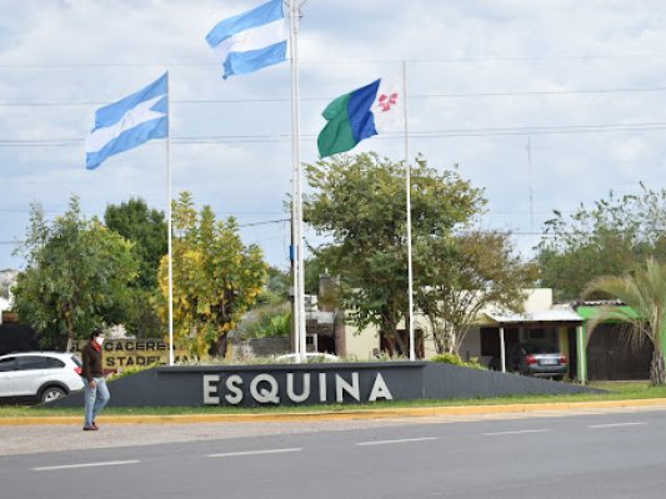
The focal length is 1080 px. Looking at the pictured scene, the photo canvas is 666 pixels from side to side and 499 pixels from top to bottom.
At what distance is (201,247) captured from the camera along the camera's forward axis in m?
35.2

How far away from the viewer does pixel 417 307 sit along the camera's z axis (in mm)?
37242

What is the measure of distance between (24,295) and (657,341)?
20.2 m

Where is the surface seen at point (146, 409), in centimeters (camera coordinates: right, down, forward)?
(-382, 330, 2214)

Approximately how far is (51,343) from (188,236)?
6075mm

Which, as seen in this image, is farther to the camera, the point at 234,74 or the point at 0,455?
the point at 234,74

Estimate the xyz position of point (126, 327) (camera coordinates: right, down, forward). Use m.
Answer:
(-8.34, 3.16, 43.59)

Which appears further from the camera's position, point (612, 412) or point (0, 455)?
point (612, 412)

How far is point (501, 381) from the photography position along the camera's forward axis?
2392 cm

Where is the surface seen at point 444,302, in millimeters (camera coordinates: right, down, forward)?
(3769, 1800, 36623)

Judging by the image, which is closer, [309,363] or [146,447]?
[146,447]

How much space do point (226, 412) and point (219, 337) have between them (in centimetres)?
1384

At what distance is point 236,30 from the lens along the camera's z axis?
22673mm

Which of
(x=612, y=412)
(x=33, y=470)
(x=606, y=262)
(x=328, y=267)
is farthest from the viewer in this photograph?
(x=606, y=262)

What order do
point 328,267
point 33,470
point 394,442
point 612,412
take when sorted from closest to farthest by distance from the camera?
point 33,470 → point 394,442 → point 612,412 → point 328,267

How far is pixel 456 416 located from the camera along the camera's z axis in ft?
70.1

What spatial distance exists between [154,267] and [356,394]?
4916cm

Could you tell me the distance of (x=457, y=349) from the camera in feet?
127

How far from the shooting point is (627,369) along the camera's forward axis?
42.2m

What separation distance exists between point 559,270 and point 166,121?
42.0 m

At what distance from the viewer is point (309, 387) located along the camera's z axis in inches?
889

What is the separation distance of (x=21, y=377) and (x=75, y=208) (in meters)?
9.04

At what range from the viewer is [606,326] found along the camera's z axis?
1648 inches
